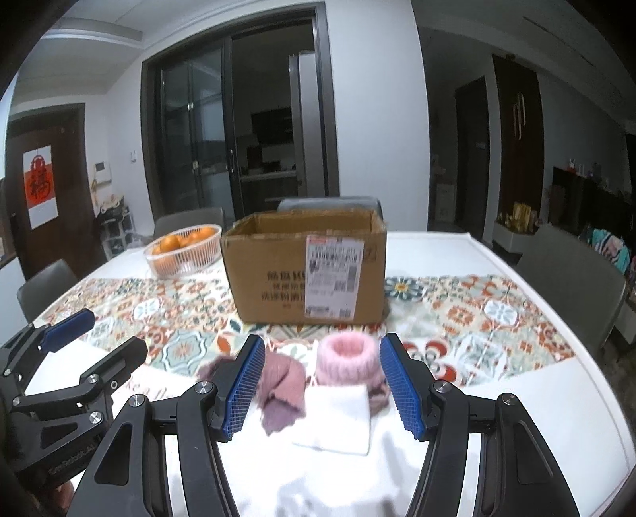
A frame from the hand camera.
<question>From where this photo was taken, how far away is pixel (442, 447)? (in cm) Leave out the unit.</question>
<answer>4.9</answer>
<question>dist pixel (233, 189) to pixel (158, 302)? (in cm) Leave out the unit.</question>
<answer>138.9</answer>
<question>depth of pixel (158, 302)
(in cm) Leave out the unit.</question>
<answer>47.2</answer>
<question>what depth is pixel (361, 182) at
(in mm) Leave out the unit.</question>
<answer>1461</answer>
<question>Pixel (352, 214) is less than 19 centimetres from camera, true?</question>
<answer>no</answer>
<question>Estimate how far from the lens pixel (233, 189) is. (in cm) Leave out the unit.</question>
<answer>164.8</answer>
